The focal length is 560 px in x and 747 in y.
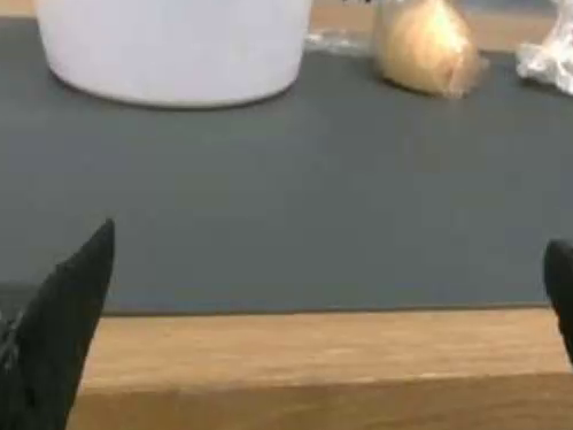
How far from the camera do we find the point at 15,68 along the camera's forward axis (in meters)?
0.418

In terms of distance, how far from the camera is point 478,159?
357mm

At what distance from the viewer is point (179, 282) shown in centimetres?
23.0

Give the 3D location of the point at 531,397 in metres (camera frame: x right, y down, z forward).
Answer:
(0.092, 0.051, 0.207)

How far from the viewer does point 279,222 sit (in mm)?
274

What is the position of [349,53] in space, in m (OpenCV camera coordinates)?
(0.059, -0.112, 0.531)

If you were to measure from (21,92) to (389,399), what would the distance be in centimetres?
30.1

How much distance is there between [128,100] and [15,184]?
10.2 cm

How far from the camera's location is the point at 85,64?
1.180 ft

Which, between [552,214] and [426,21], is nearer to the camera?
[552,214]

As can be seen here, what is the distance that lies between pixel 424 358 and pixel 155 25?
0.229 m

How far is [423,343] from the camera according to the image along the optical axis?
21.4 cm

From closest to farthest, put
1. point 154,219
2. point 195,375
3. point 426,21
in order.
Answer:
point 195,375 → point 154,219 → point 426,21

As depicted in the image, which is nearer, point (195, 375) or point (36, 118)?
point (195, 375)

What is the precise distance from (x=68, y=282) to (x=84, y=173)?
0.666ft

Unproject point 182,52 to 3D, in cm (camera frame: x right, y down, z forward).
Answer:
(-6.6, -7.6, 35.5)

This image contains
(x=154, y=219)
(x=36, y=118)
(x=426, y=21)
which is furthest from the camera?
(x=426, y=21)

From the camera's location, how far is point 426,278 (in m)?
0.246

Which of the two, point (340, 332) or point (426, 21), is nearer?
point (340, 332)

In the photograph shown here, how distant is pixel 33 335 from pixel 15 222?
0.180 metres

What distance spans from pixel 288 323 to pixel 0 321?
5.39 inches

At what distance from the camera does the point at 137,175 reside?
299 mm

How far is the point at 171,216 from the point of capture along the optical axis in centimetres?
26.8
